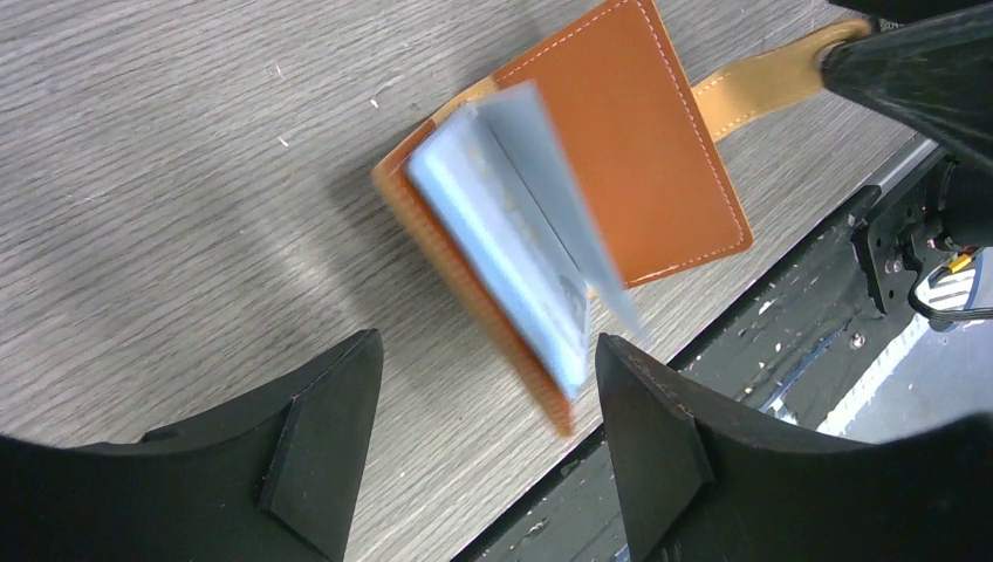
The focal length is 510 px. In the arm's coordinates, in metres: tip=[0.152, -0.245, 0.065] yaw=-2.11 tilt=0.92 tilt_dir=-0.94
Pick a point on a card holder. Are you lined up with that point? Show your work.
Card holder: at (604, 70)
Where the gripper would land if lowered vertically: (424, 323)
Offset right in the image ≈ 0.048 m
Offset up in the image ≈ 0.089 m
Image right, in the arm's axes = (cos(yaw), sin(yaw)) = (cos(-2.11), sin(-2.11)) = (-0.513, -0.858)
Image up, in the arm's axes = (-sin(yaw), cos(yaw)) = (0.858, -0.513)
Move = offset right × image right + offset up × image up = 0.048 × (-0.513, -0.858) + 0.089 × (0.858, -0.513) = (0.052, -0.087) m
New position = tip + move = (0.152, -0.245) + (0.052, -0.087) = (0.204, -0.332) m
Distance to move = √(0.052² + (-0.087)²) = 0.101 m
Lined up (within 0.02 m)? 0.101 ≥ 0.02, so no
